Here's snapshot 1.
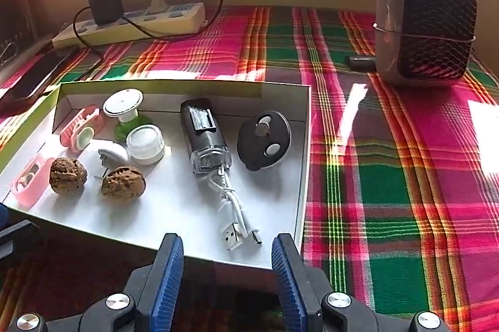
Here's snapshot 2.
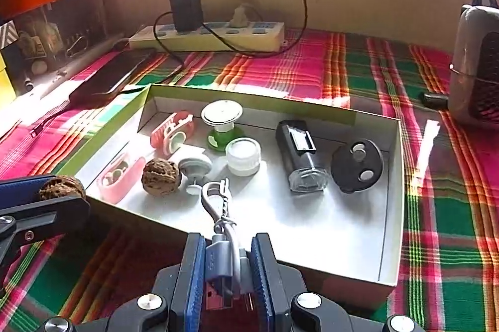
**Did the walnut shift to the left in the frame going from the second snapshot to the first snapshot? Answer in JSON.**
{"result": "yes"}

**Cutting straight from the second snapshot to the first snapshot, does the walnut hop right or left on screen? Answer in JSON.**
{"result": "left"}

